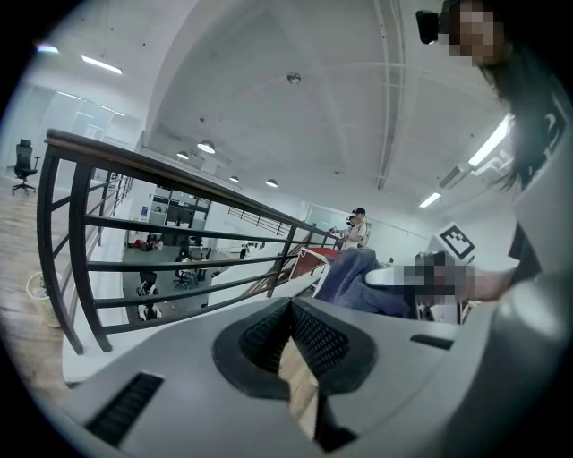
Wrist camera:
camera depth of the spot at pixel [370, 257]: 184 mm.
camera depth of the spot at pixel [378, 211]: 5024 mm.
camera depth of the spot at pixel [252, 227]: 7890 mm.
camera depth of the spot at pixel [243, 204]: 768 mm.
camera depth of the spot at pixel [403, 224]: 4527 mm.
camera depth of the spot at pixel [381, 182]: 4451 mm.
